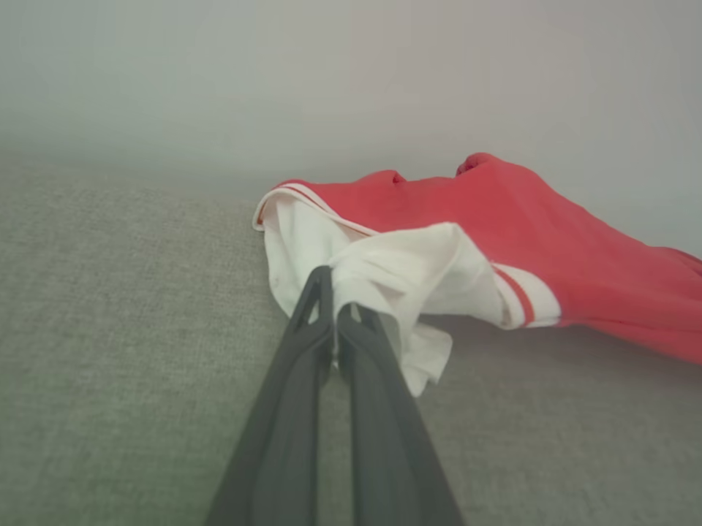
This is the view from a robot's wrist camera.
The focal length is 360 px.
farther from camera: the pale wall near <174, 74> or the spot at <670, 383>? Answer: The pale wall near <174, 74>.
the depth at the spot at <639, 369> (cm)? Answer: Around 20.2 cm.
Give me the direct distance from the pale wall near <174, 74> to the spot at <216, 237>. Use cm. Answer: Around 18.7 cm.
In the actual world, the spot at <664, 195> is how far from the spot at <639, 369> (cm)? Answer: Around 26.5 cm.
From where this photo was taken, how far away is the spot at <194, 127> (cm)? Answer: Around 31.6 cm.
